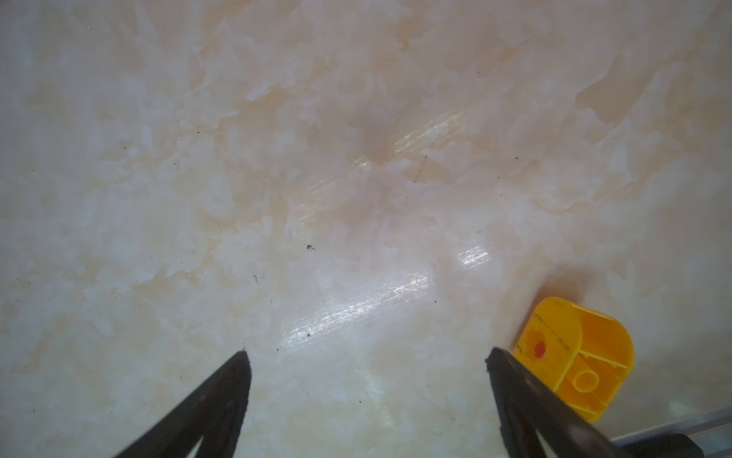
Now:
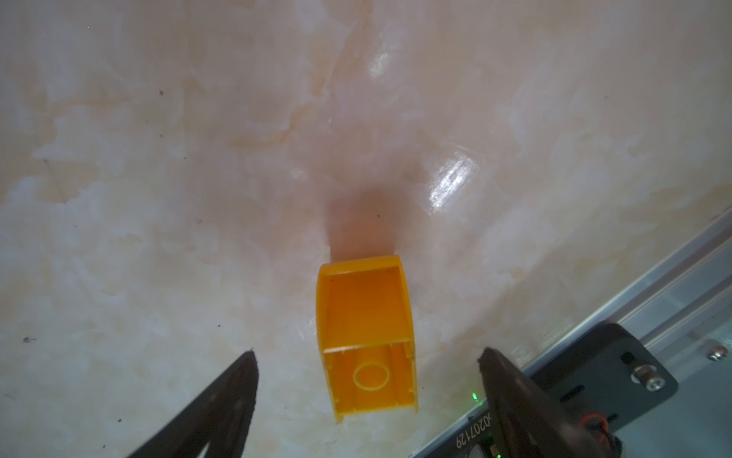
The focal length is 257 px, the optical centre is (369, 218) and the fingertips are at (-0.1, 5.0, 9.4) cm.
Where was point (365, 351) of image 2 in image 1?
[591, 363]
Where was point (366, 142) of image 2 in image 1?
[604, 238]
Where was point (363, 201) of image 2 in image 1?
[579, 270]
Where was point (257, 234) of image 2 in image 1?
[506, 257]
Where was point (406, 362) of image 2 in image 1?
[614, 381]
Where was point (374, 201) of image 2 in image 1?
[586, 272]
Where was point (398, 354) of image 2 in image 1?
[611, 374]
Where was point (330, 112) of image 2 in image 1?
[595, 213]
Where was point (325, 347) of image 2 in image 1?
[580, 348]
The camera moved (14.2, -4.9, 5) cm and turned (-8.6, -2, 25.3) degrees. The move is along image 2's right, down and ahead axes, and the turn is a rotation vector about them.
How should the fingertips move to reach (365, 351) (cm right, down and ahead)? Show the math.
Same point in image 1: (591, 363)
Lens distortion: small
Corrected for the turn = (591, 363) rotated by (8.6, 2, -25.3) degrees = (630, 214)
Disparity in x = 630 - 365 = 265 px
Pixels from centre = 630 - 369 = 261 px
Depth = (focal length * move right - pixels from centre * move ahead) / disparity = (257 * 14.2 - 261 * 5) / 265 = (3649.4 - 1305) / 265 = 2344.4 / 265 = 8.8 cm
Right of the camera ≈ -0.1 cm
Down from the camera ≈ 4.3 cm
Offset = (right, down, depth) - fingertips = (-0.1, 4.3, 8.8) - (-0.1, 5.0, 9.4) = (0.0, -0.7, -0.6) cm
If I closed now, would that point be between the fingertips? yes
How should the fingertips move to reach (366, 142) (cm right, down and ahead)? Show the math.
Same point in image 1: (604, 238)
Lens distortion: small
Corrected for the turn = (604, 238) rotated by (8.6, 2, -25.3) degrees = (605, 89)
Disparity in x = 605 - 366 = 239 px
Pixels from centre = 605 - 369 = 236 px
Depth = (focal length * move right - pixels from centre * move ahead) / disparity = (257 * 14.2 - 236 * 5) / 239 = (3649.4 - 1180) / 239 = 2469.4 / 239 = 10.3 cm
Right of the camera = (x - centre x) * depth / focal length = (366 - 369) * 10.3 / 257 = -0.1 cm
Down from the camera = (y - centre y) * depth / focal length = (142 - 218) * 10.3 / 257 = -3.0 cm
Offset = (right, down, depth) - fingertips = (-0.1, -3.0, 10.3) - (-0.1, 5.0, 9.4) = (0.0, -8.0, 0.9) cm
If I closed now, would that point be between the fingertips? no
